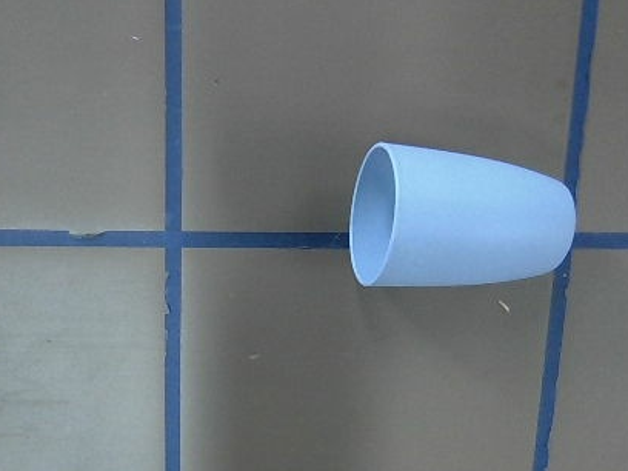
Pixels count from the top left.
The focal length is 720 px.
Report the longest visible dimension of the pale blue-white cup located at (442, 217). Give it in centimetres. around 11.8 centimetres
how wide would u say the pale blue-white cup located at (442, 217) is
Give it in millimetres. around 68 millimetres
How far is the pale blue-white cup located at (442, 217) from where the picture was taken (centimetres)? around 36.1 centimetres
